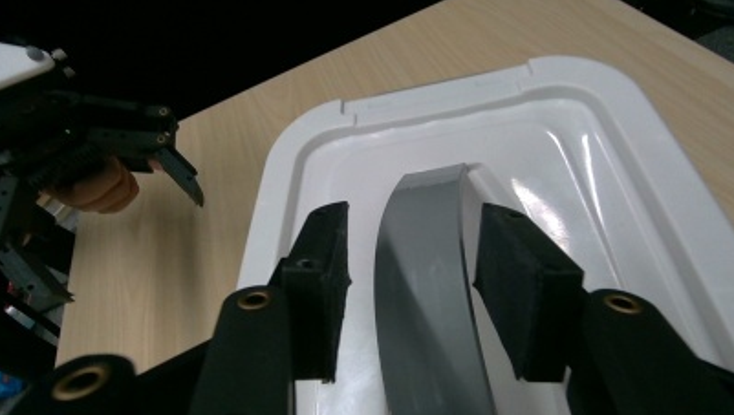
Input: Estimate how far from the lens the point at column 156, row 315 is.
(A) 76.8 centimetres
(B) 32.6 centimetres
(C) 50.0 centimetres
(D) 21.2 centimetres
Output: (B) 32.6 centimetres
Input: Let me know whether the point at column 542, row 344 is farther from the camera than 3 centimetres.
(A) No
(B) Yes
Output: (B) Yes
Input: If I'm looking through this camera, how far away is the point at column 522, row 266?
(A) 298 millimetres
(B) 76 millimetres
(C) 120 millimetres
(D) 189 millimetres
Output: (B) 76 millimetres
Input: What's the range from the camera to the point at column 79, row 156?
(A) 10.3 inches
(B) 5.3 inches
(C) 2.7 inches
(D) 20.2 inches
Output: (A) 10.3 inches
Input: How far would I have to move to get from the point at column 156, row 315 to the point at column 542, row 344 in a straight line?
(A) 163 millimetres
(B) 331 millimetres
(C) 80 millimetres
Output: (B) 331 millimetres
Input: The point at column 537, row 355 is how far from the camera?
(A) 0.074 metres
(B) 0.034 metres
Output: (A) 0.074 metres
